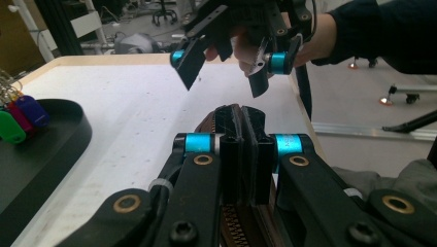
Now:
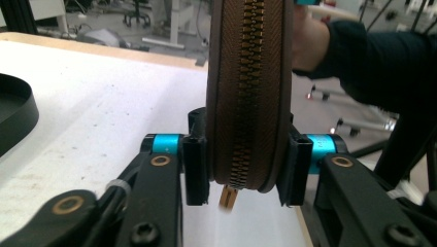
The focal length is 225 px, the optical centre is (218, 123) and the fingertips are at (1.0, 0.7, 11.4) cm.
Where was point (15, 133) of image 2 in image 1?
[77, 149]
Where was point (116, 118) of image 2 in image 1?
[155, 125]
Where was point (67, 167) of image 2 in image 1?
[119, 174]
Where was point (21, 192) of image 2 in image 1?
[88, 199]
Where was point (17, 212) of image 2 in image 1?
[87, 216]
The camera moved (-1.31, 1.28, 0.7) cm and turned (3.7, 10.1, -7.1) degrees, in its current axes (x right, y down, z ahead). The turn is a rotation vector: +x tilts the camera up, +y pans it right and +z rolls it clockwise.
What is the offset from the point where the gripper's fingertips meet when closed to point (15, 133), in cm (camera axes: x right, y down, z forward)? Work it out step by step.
Match in image 1: (77, 149)
Lens distortion: small
Without the rotation = (77, 149) rotated by (-3.7, -10.1, 7.1) degrees = (9, 146)
Disparity in y = 146 - 133 = 13 px
Pixels from centre = 146 - 123 = 23 px
Depth = (focal length × move down - pixels from centre × move ahead) / disparity = (225 × 1.28 - 23 × 0.7) / 13 = (288 - 16.1) / 13 = 271.9 / 13 = 20.9 cm
Right of the camera ≈ -19.1 cm
Down from the camera ≈ 0.9 cm
Offset = (right, down, depth) - fingertips = (-19.1, 0.9, 20.9) - (1.0, 0.7, 11.4) = (-20.1, 0.2, 9.5) cm
If I closed now, would that point be between the fingertips? no
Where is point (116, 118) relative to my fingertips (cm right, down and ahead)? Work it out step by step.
Match in image 1: (155, 125)
Lens distortion: small, but the parallax is too slight for a reliable depth
Depth by eye ≈ 28.2 cm
Right of the camera = (x - centre x) × depth / focal length = (116 - 218) × 28.2 / 225 = -12.8 cm
Down from the camera = (y - centre y) × depth / focal length = (118 - 123) × 28.2 / 225 = -0.6 cm
Offset = (right, down, depth) - fingertips = (-12.8, -0.6, 28.2) - (1.0, 0.7, 11.4) = (-13.8, -1.3, 16.8) cm
If I closed now, would that point be between the fingertips? no
